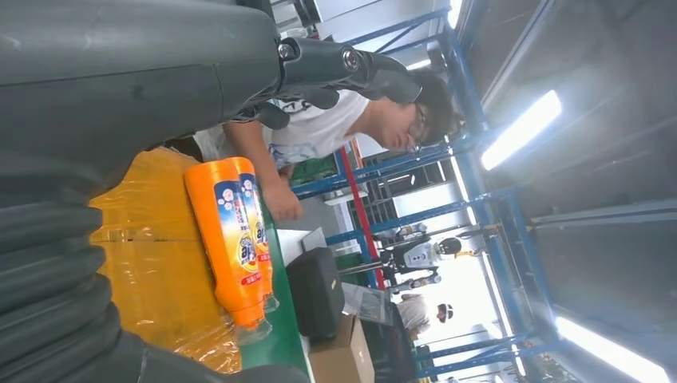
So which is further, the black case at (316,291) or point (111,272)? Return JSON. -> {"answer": "black case at (316,291)"}
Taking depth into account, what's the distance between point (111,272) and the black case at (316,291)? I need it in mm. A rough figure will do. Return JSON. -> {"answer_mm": 625}
